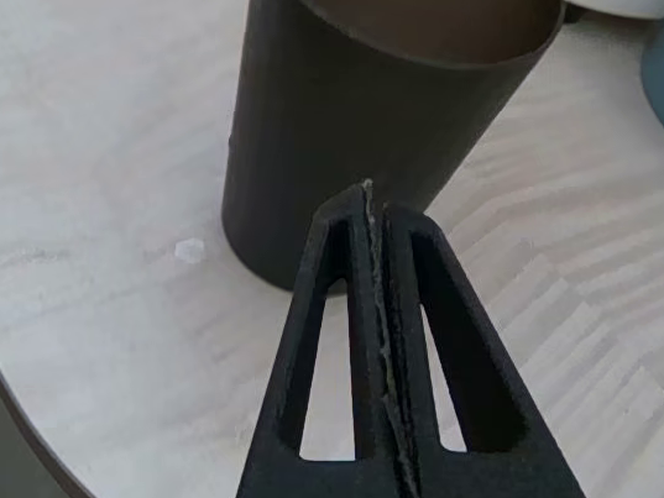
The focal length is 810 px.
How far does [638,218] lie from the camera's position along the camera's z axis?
0.338 metres

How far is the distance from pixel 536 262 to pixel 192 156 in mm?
134

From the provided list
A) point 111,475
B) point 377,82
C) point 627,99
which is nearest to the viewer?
point 377,82

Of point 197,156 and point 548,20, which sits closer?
point 548,20

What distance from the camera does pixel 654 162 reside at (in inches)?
14.22

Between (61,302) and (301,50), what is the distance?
115mm

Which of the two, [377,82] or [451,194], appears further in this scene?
[451,194]

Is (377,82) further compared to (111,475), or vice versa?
(111,475)

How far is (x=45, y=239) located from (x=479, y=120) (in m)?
0.143

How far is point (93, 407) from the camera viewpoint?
0.232 metres

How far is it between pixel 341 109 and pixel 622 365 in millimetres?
159

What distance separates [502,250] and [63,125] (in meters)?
0.167

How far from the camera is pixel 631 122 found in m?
0.371

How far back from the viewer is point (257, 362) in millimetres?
254

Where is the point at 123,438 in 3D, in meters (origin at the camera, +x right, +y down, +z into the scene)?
(-0.060, 0.054, 0.229)

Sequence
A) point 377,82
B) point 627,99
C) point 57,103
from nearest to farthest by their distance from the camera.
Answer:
1. point 377,82
2. point 57,103
3. point 627,99

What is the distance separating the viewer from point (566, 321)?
297 millimetres

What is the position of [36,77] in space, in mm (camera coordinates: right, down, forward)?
(-109, -64, 296)

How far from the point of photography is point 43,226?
261 mm

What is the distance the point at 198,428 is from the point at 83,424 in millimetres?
33

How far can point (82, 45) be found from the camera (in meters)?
0.311

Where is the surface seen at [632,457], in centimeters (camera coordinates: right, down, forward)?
(9.9, 6.9, 27.3)

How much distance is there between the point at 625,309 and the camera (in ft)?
1.013
